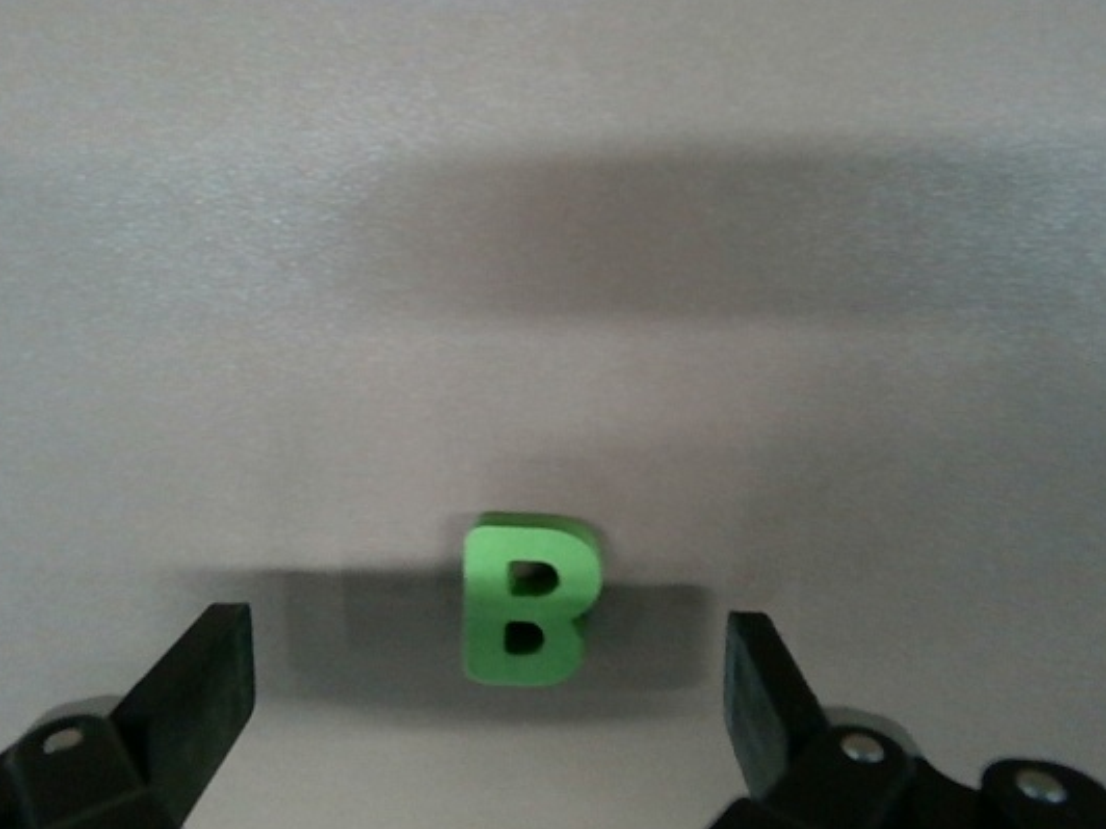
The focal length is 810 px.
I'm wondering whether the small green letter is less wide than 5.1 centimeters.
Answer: Yes
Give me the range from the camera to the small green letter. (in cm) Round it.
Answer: 15 centimeters
